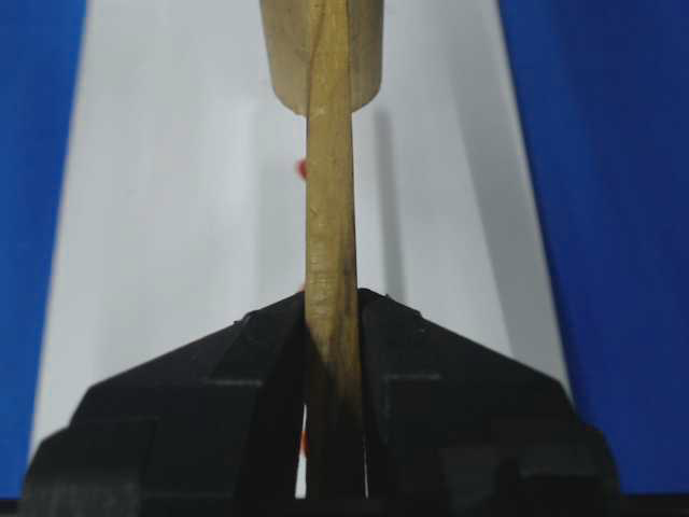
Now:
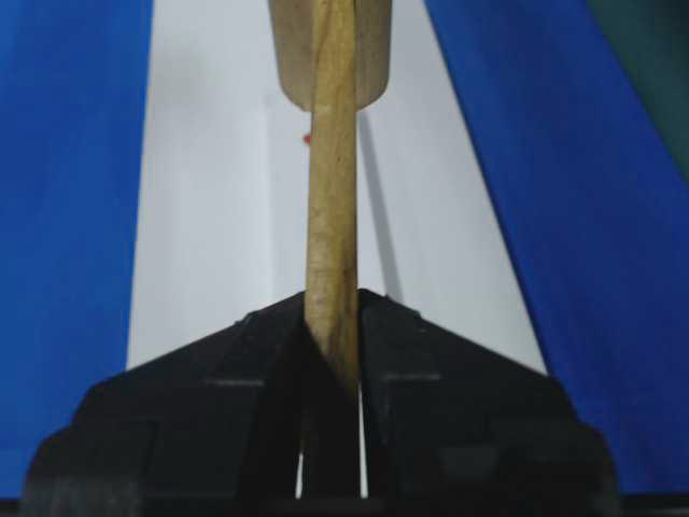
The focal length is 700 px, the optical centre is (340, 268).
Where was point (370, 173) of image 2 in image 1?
[381, 216]
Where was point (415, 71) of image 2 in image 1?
[450, 42]
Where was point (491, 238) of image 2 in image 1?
[539, 328]
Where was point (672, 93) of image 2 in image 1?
out of view
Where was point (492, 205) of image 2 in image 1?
[542, 267]
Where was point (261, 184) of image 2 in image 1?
[227, 227]
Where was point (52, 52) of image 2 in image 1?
out of view
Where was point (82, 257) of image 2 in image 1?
out of view
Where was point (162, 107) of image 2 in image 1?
[93, 88]
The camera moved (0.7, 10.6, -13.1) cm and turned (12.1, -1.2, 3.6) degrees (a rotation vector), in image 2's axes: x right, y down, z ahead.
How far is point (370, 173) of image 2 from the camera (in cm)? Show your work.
In image 1: (381, 216)
Lens distortion: small
Without the rotation = (381, 216) rotated by (-12.1, 1.2, -3.6) degrees = (397, 361)
Disparity in y = 361 - 173 = 188 px
Pixels from centre = 361 - 268 = 93 px
Depth = (focal length * move down - pixels from centre * move ahead) / disparity = (700 * 10.6 - 93 * (-13.1)) / 188 = (7420 - (-1218.3)) / 188 = 8638.3 / 188 = 45.9 cm
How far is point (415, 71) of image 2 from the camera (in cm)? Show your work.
In image 1: (450, 42)
Lens distortion: small
Without the rotation = (450, 42) rotated by (-12.1, 1.2, -3.6) degrees = (451, 190)
Disparity in y = 190 - 71 = 119 px
Pixels from centre = 190 - 268 = -78 px
Depth = (focal length * move down - pixels from centre * move ahead) / disparity = (700 * 10.6 - (-78) * (-13.1)) / 119 = (7420 - 1021.8) / 119 = 6398.2 / 119 = 53.8 cm
